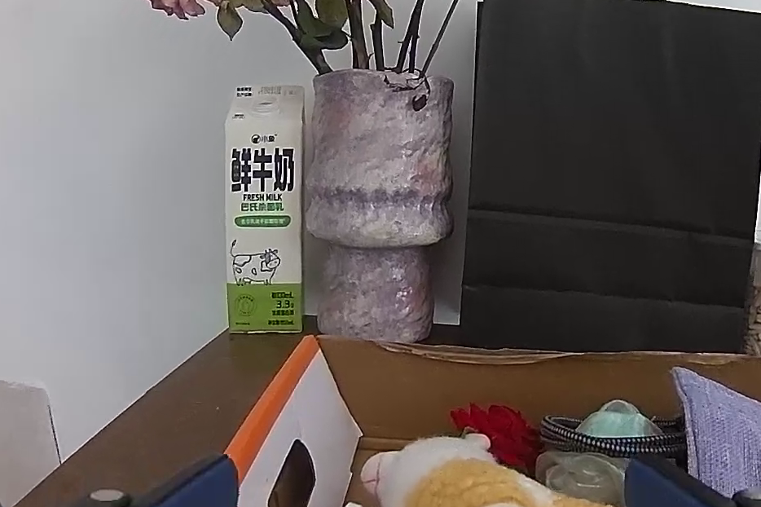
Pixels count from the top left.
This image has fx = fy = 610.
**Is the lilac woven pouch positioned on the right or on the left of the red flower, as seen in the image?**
right

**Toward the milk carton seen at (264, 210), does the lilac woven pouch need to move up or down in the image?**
up

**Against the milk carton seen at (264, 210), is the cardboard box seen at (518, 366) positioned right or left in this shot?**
right

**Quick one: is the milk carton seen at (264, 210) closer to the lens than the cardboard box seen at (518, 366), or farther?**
farther

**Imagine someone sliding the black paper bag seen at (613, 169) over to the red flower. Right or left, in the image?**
left

